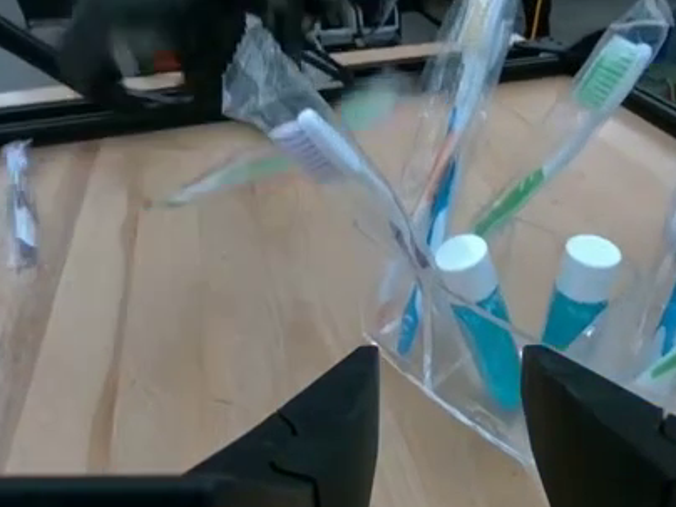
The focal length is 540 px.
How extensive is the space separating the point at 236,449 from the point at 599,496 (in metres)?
0.049

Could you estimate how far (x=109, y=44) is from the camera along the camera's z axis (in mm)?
256

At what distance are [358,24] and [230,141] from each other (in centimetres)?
167.9

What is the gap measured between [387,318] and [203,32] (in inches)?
7.08

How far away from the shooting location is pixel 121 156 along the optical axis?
1.732 feet

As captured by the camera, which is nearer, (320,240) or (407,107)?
(320,240)

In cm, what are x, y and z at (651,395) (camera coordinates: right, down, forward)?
(11.7, 5.3, 18.9)

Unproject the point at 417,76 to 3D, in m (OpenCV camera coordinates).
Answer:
(0.092, -0.203, 0.626)

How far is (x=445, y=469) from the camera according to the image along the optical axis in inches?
9.41

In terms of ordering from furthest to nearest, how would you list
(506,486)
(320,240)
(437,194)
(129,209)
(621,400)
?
1. (129,209)
2. (320,240)
3. (437,194)
4. (506,486)
5. (621,400)

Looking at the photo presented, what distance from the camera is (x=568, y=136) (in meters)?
0.218

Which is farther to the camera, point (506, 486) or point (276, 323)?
point (276, 323)

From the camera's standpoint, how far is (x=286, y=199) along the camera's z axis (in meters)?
0.444

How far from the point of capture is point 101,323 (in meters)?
0.343

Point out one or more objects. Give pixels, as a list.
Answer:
- cup (471, 363)

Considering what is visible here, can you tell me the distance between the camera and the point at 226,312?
342mm

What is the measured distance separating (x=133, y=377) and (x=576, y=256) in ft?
0.778

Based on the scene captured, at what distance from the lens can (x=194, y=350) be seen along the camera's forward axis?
317 millimetres
